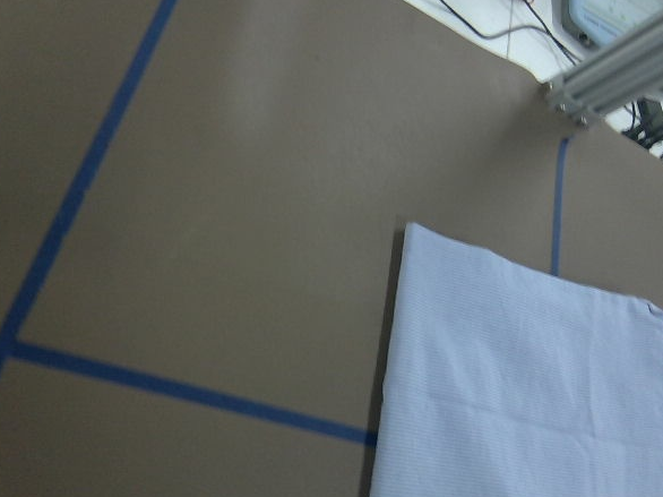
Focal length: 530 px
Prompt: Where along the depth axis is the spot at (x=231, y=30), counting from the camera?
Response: approx. 40.0 cm

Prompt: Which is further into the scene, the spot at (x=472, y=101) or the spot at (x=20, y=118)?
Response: the spot at (x=472, y=101)

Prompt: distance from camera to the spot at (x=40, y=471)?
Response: approx. 26.9 cm

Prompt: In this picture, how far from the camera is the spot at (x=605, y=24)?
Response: approx. 81.0 cm

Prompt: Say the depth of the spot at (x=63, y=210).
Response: approx. 31.0 cm

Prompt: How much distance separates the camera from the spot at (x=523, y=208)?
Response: approx. 49.6 cm

